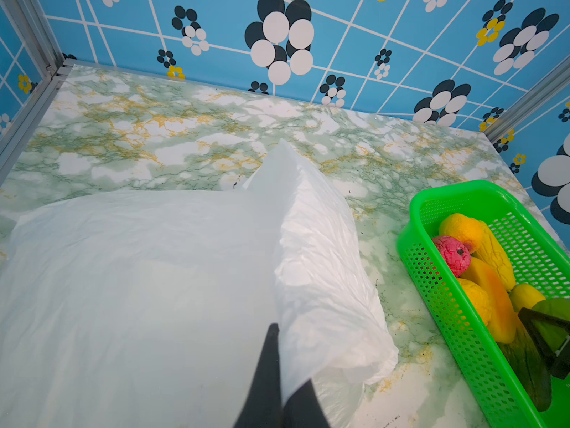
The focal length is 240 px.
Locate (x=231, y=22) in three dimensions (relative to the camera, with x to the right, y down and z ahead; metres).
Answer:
(-0.110, -0.362, 0.458)

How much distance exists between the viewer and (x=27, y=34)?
0.408 m

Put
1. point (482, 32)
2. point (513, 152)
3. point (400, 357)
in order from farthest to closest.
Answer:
point (513, 152) > point (482, 32) > point (400, 357)

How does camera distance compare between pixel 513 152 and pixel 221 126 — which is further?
pixel 513 152

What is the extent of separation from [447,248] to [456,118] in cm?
53.8

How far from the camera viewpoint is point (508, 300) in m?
0.393

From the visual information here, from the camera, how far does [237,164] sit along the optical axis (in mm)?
441

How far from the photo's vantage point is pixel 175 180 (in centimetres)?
39.0

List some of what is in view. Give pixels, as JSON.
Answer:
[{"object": "bag", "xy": [145, 277]}]

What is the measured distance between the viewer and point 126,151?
0.391m

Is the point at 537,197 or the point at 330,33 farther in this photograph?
the point at 537,197

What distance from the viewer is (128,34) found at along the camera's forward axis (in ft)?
1.480

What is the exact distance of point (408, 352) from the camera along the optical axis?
0.368 metres

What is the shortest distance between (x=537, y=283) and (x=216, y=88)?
71.2cm

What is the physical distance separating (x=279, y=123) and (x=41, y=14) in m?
0.475

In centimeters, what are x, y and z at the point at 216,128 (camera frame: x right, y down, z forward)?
(-13.7, -16.2, 46.8)

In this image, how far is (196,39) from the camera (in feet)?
1.554

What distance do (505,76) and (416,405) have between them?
0.764 metres
